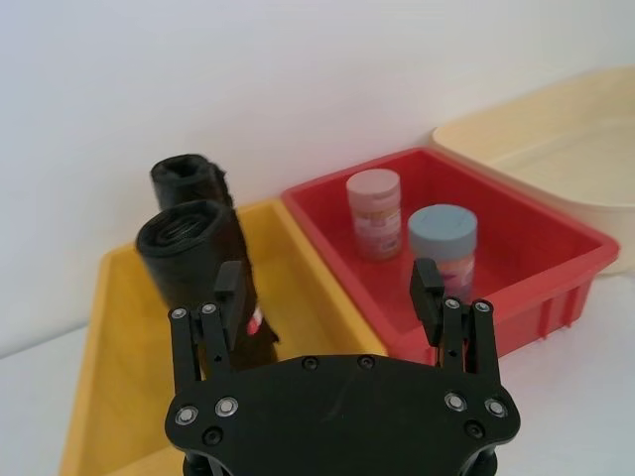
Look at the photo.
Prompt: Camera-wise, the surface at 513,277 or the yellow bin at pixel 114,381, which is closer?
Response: the yellow bin at pixel 114,381

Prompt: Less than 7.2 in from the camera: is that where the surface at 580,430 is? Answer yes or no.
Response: no

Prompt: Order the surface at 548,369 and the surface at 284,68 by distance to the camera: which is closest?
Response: the surface at 548,369

